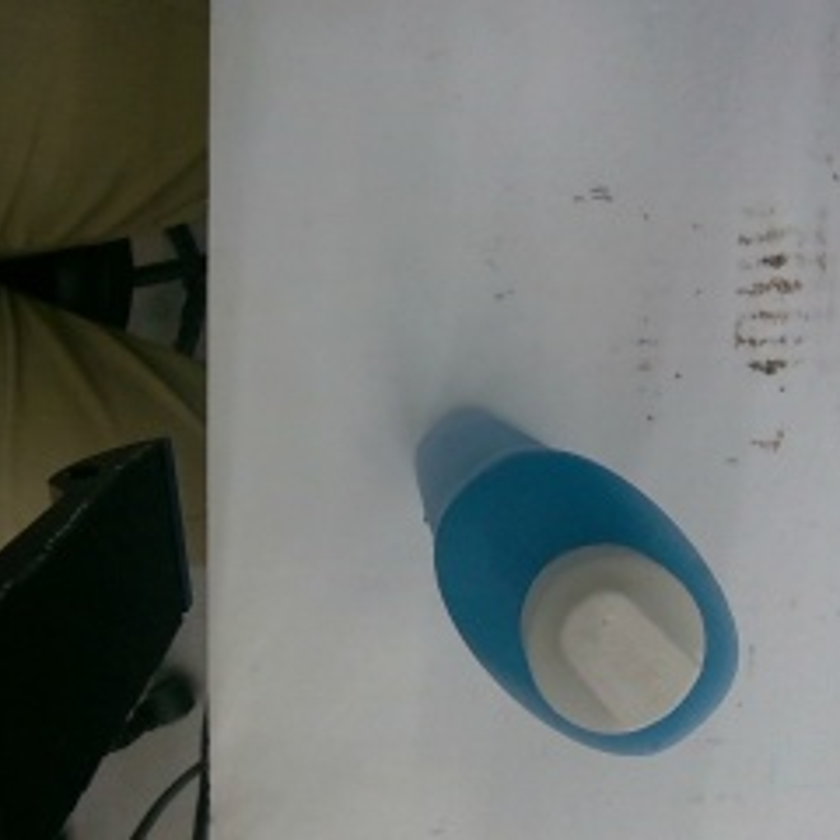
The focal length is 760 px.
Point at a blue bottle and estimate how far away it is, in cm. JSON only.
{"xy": [586, 600], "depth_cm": 12.6}
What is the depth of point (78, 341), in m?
0.463
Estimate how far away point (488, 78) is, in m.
0.316
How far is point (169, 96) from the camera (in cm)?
43.0
